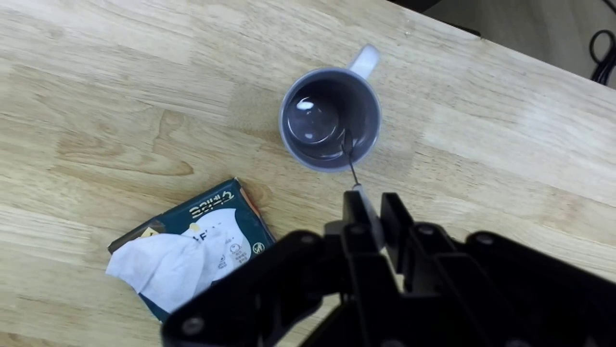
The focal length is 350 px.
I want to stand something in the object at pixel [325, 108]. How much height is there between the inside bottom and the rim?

About 12.1 centimetres

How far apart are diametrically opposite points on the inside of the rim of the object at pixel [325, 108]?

About 7.7 centimetres

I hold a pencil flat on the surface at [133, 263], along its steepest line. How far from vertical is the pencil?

About 87 degrees

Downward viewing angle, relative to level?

About 78 degrees

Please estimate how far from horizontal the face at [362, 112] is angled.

About 85 degrees

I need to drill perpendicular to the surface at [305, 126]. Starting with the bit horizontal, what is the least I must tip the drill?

About 89 degrees

